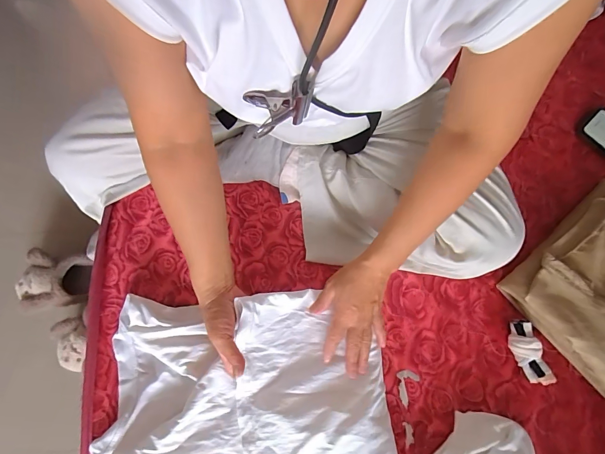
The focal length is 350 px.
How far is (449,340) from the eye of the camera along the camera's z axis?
0.57 m

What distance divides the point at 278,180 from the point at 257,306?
8.35 inches

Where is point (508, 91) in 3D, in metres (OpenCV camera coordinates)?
(0.177, -0.117, 0.315)

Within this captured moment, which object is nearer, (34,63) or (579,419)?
(579,419)

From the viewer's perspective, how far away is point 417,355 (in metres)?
0.55

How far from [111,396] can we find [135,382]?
0.124ft

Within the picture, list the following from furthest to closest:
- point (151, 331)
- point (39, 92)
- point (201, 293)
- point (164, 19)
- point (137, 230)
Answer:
point (39, 92) → point (137, 230) → point (151, 331) → point (201, 293) → point (164, 19)

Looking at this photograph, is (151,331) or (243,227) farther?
(243,227)

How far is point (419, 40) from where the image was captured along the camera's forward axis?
27.8 cm

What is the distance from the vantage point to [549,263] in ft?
1.78

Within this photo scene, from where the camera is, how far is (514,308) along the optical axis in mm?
564

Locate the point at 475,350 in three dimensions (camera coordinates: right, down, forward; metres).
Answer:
(0.263, 0.189, 0.554)

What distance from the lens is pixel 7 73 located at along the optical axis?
163.1cm

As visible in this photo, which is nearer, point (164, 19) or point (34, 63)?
point (164, 19)

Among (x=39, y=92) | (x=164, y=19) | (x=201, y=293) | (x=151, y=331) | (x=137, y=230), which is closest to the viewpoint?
(x=164, y=19)

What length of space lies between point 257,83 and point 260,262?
1.015ft

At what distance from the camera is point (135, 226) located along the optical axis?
0.56 metres

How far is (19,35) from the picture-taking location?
169.1 cm

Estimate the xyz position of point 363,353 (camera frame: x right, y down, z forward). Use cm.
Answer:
(8.5, 17.9, 50.4)

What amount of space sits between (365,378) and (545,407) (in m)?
0.27

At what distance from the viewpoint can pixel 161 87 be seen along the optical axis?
0.34 m

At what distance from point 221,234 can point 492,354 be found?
44.8 cm

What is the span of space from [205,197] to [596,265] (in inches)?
22.87
